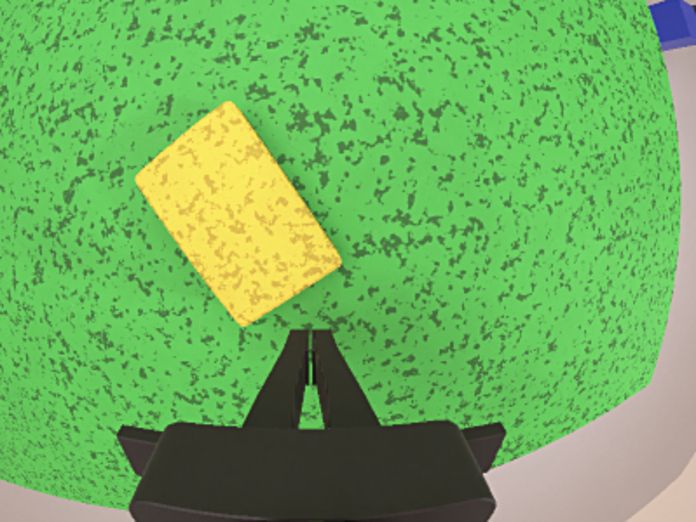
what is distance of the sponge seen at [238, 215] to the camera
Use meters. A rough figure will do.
0.15 meters.
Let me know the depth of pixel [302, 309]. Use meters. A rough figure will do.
0.19 meters.
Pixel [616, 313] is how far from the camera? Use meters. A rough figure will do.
0.23 meters.
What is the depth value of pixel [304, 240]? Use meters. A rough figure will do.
0.16 meters.
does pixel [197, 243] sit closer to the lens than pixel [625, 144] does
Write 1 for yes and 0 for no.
1
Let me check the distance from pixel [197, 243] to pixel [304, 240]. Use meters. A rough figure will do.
0.05 meters.
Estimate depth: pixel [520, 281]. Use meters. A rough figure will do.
0.21 meters.
